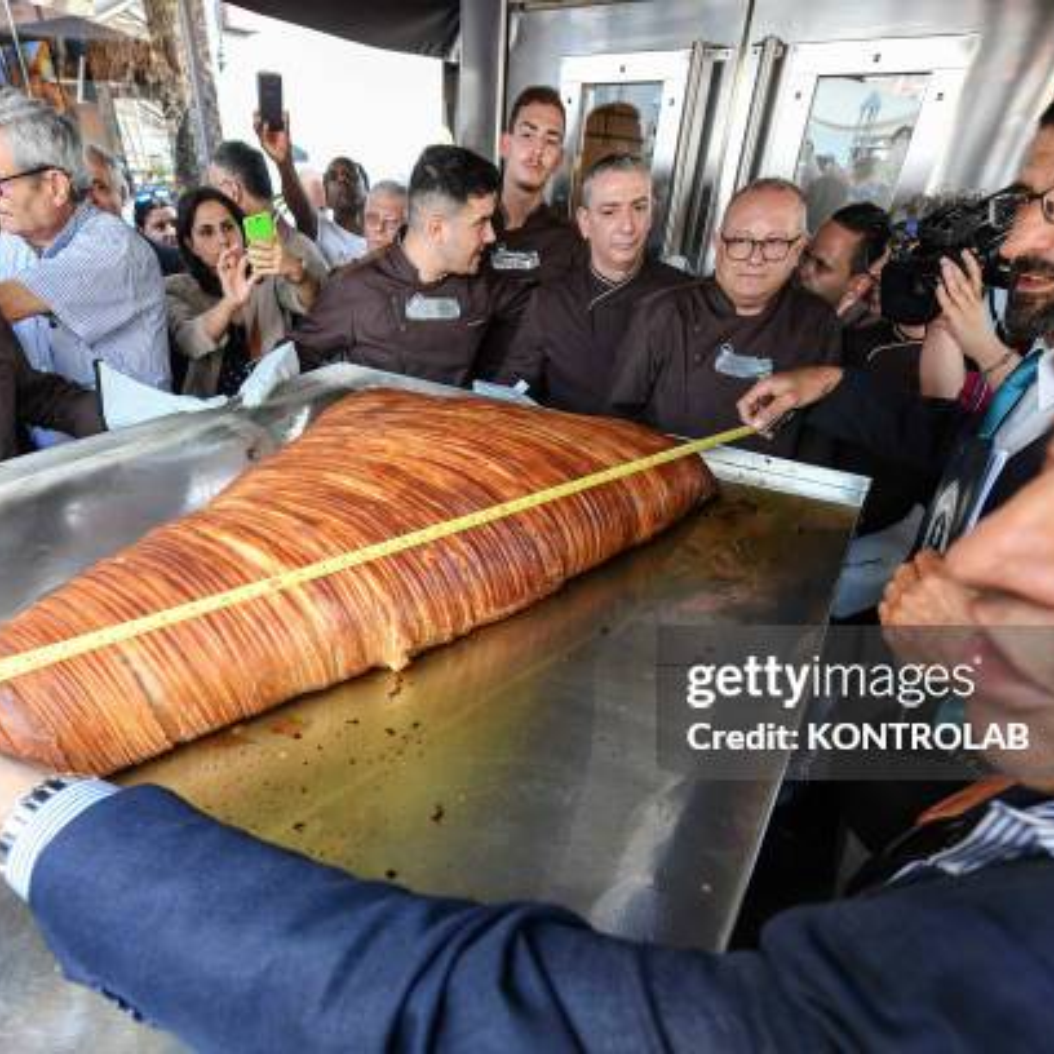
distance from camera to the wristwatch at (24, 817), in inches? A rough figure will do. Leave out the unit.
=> 20
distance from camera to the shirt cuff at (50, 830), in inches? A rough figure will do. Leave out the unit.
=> 19
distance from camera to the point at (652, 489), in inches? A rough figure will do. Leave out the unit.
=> 43
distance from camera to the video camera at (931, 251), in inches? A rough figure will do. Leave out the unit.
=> 57
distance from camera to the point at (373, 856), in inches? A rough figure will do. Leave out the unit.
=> 27
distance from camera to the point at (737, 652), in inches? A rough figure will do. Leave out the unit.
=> 37
